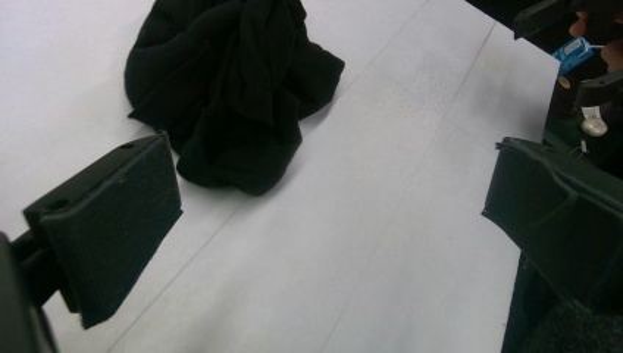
depth of the cloth located at x=227, y=88
Use a full sentence.
The cloth located at x=227, y=88 is at a depth of 18.7 centimeters.
The point at x=301, y=224 and the point at x=398, y=108: which of them is farther from the lens? Use a full sentence.
Of the pair the point at x=301, y=224 and the point at x=398, y=108, the one farther out is the point at x=398, y=108.
Which has the larger distance to the camera, the point at x=28, y=24 or the point at x=168, y=337? Use a full sentence.
Of the point at x=28, y=24 and the point at x=168, y=337, the one farther from the camera is the point at x=28, y=24.
Tell me how far into the scene the point at x=448, y=297 sits, measured from the camera. Use a full sentence.
The camera is separated from the point at x=448, y=297 by 22.5 centimeters.
Of the point at x=481, y=261 and the point at x=506, y=206, which sits deeper in the scene? Use a full sentence.
Between the point at x=481, y=261 and the point at x=506, y=206, the greater distance from the camera belongs to the point at x=481, y=261.
What's the distance between the cloth located at x=227, y=88 and the point at x=301, y=224? Use a full sentence.
The cloth located at x=227, y=88 and the point at x=301, y=224 sit about 9.9 centimeters from each other.
